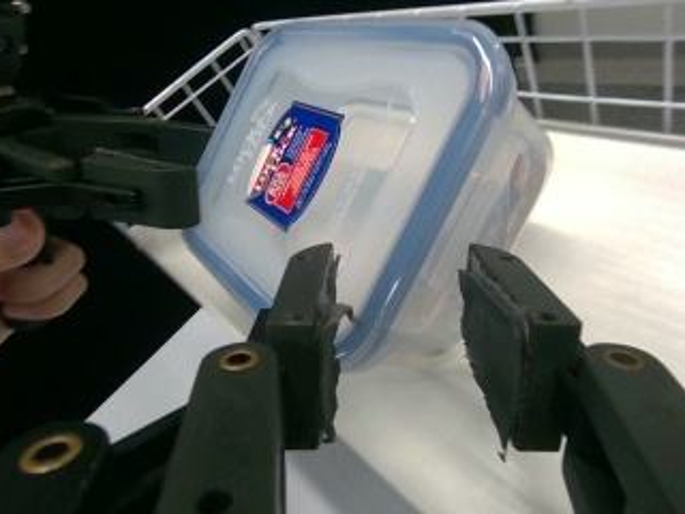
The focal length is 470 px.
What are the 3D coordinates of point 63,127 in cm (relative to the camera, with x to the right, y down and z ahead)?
(-12.8, -6.0, 21.8)

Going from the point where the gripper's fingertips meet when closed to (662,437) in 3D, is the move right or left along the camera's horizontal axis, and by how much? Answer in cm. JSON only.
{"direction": "right", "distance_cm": 2.3}

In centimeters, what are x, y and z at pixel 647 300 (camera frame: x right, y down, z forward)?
(22.2, 3.2, 32.8)

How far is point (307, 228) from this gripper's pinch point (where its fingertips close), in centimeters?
6.4

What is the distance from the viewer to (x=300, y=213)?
172 millimetres

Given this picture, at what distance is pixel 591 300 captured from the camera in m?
0.35

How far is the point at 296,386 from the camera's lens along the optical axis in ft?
0.24

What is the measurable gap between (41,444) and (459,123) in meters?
0.10

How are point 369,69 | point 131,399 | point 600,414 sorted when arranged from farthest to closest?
point 131,399
point 369,69
point 600,414

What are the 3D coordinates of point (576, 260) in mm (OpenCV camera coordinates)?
(194, 3, 376)

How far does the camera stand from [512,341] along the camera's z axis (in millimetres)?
73

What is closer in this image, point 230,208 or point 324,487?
point 230,208

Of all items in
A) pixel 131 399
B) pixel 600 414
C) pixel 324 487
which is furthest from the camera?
pixel 131 399

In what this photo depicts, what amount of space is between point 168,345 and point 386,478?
32.5cm

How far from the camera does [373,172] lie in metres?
0.14

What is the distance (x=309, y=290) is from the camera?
80mm

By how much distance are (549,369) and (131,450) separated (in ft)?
0.20

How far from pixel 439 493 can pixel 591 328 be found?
159 mm

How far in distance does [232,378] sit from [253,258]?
0.12 meters

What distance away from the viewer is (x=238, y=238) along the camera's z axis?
0.20 meters

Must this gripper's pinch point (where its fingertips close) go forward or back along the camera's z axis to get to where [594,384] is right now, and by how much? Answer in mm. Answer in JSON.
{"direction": "back", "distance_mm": 49}

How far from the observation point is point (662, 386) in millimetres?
59

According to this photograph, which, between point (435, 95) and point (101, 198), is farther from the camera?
point (101, 198)

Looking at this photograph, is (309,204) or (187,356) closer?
(309,204)

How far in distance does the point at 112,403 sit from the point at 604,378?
561 mm

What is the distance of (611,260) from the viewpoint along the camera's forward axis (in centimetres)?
36.2

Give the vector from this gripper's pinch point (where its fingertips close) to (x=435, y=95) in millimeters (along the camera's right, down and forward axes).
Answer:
(13, -51, 16)
